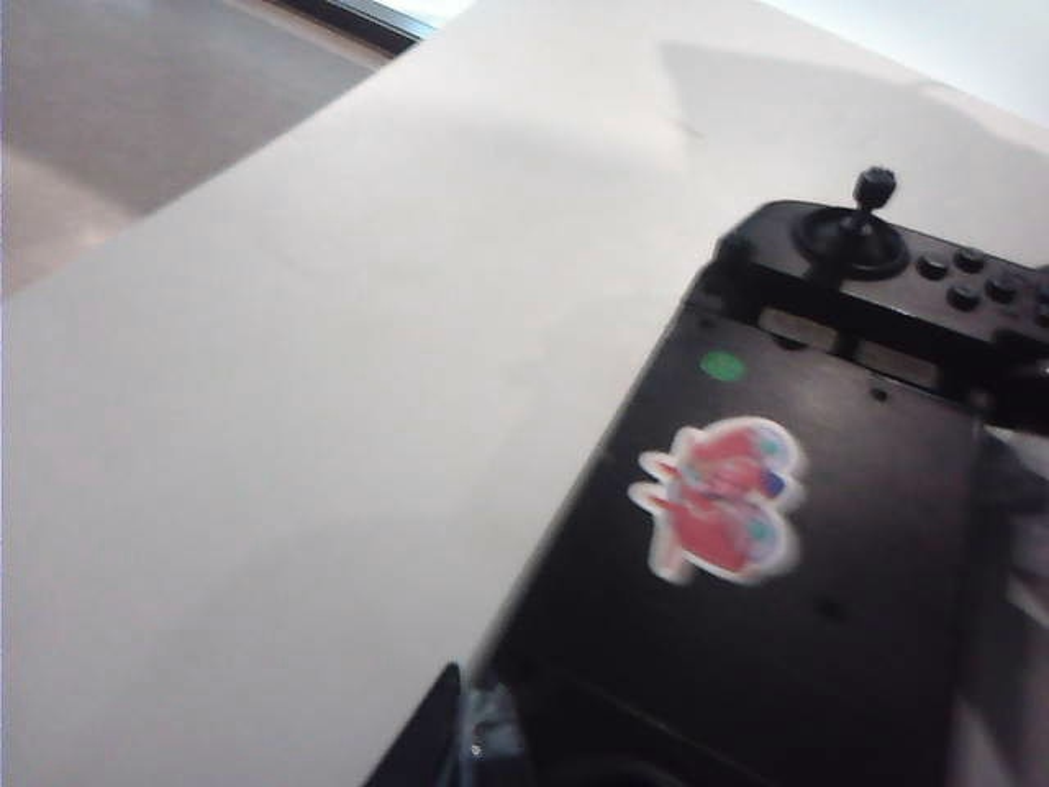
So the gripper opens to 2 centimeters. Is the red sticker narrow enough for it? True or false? false
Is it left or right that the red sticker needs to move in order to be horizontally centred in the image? left
